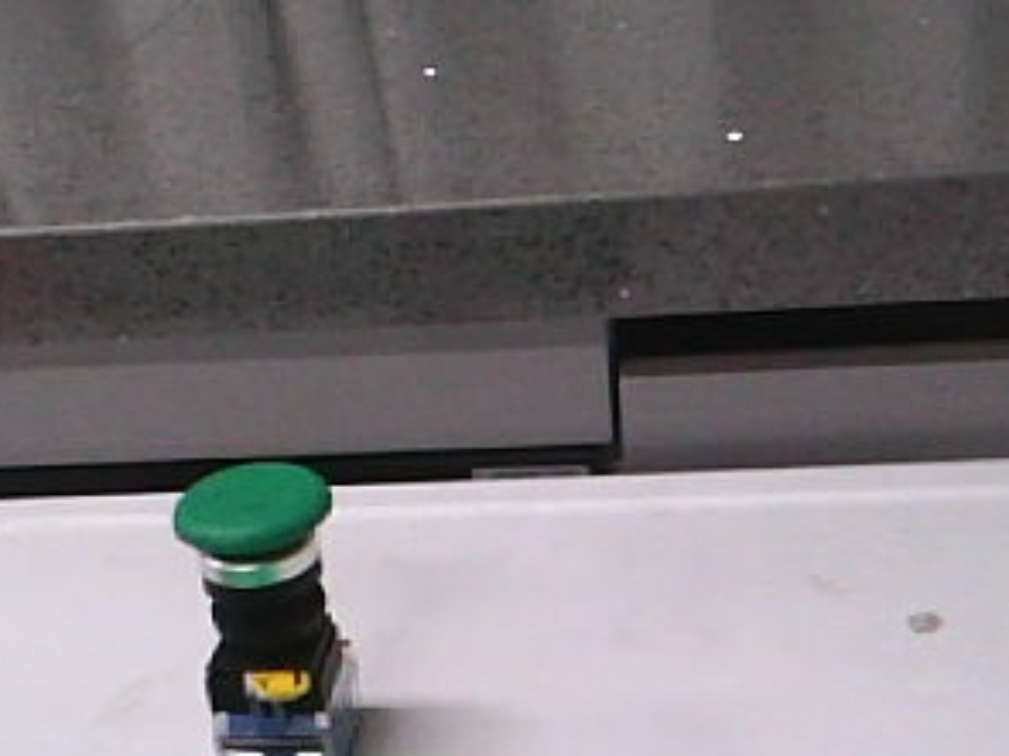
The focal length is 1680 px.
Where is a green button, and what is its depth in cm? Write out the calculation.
Position in the image: (254, 511)
Edges: (176, 511), (326, 511)
Apparent size = 326 - 176 = 150 px
Real size: about 3.6 cm
Distance from the camera = focal length * real size / apparent size = 1680 * 3.6 / 150 = 40.3 cm
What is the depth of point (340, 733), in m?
0.426
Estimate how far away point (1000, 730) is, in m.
0.416
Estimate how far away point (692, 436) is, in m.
0.555
